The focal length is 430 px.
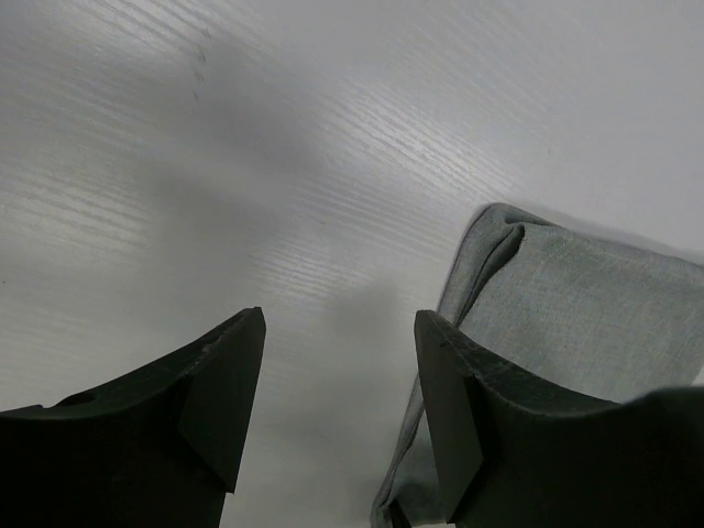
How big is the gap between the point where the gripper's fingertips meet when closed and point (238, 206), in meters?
0.08

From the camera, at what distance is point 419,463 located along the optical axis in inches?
12.00

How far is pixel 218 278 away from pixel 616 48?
23.5cm

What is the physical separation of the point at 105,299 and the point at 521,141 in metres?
0.22

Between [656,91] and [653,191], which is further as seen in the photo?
[653,191]

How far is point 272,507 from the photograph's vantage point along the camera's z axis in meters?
0.28

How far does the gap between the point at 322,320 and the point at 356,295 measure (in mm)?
23

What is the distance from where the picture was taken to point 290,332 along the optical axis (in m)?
0.23

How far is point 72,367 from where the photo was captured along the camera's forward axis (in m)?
0.20

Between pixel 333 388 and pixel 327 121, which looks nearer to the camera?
pixel 327 121

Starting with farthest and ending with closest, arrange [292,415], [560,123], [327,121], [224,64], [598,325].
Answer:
[598,325] > [292,415] > [560,123] > [327,121] > [224,64]

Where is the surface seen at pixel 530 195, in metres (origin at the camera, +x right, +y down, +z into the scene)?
(0.099, -0.042, 0.243)

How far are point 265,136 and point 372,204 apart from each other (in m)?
0.06

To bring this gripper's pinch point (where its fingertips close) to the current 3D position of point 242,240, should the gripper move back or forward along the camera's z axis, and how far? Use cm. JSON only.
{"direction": "forward", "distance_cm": 5.2}

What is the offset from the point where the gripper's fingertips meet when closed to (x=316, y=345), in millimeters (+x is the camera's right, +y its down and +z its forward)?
(-16, 26, 88)

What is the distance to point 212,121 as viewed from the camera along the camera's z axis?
0.18 m

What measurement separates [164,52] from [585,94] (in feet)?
0.68

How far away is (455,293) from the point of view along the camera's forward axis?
0.25 m

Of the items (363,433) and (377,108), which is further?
(363,433)

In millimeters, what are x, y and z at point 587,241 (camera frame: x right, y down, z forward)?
(147, -18, 270)

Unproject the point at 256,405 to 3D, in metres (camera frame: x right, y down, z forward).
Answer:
(-0.055, 0.076, 0.241)

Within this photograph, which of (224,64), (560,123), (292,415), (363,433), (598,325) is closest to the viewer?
(224,64)

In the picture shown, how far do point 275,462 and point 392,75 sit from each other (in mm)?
226

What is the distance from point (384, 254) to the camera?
0.748ft

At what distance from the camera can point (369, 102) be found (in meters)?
0.19

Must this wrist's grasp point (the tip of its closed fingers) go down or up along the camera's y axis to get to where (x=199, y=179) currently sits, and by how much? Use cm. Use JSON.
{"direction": "up", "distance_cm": 5.5}

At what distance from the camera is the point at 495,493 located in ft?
0.23
